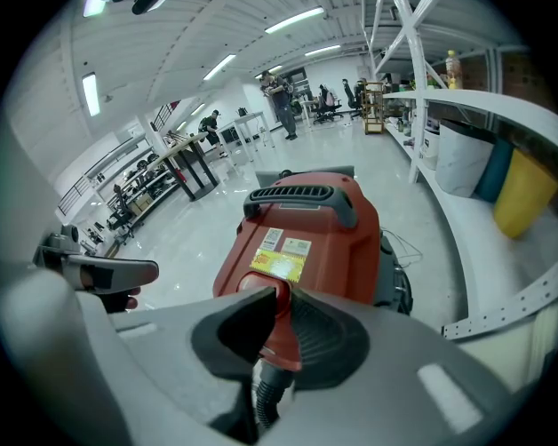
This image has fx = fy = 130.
Compute the norm of the vector from the surface at (272, 257) to the surface at (330, 266).
Options: 0.06 m | 0.03 m
0.06 m
Report the depth value at the surface at (272, 257).
Options: 0.10 m | 0.14 m
0.14 m
Estimate depth: the surface at (372, 147).
Options: 2.28 m | 1.24 m
1.24 m
Which of the surface at (219, 131) and the surface at (340, 161) is at the greater distance from the camera?
Options: the surface at (219, 131) | the surface at (340, 161)
the surface at (219, 131)
